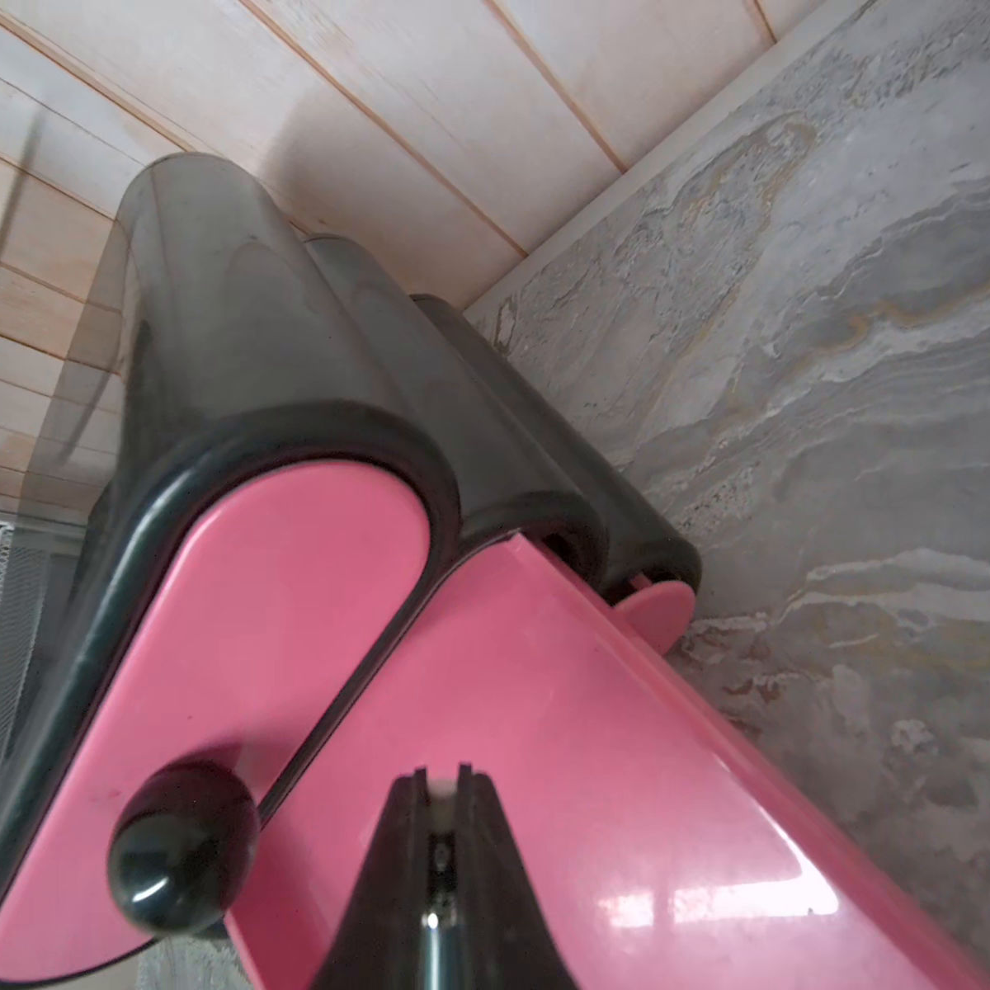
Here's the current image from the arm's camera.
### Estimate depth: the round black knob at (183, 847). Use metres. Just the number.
0.115

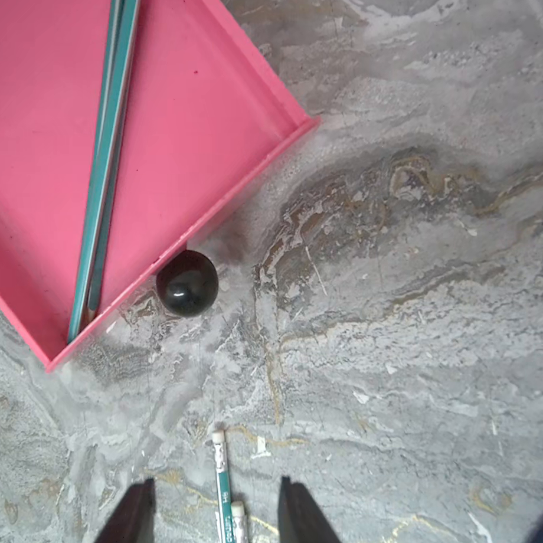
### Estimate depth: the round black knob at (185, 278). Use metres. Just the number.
0.183

